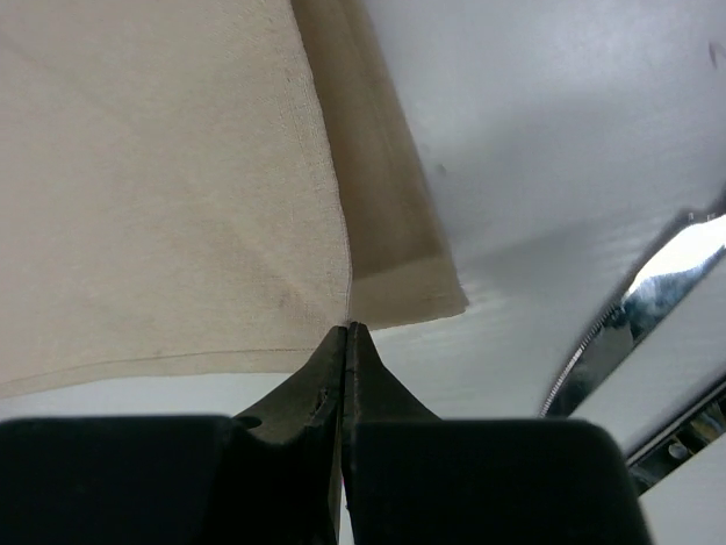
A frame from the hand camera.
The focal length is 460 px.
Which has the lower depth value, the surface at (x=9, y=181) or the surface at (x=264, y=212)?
surface at (x=264, y=212)
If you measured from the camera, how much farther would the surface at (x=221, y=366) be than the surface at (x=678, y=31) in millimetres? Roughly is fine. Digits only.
112
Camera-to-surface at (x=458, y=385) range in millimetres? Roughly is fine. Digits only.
206
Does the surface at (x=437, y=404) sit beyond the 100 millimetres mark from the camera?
yes
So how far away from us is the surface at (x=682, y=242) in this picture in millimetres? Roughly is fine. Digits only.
157
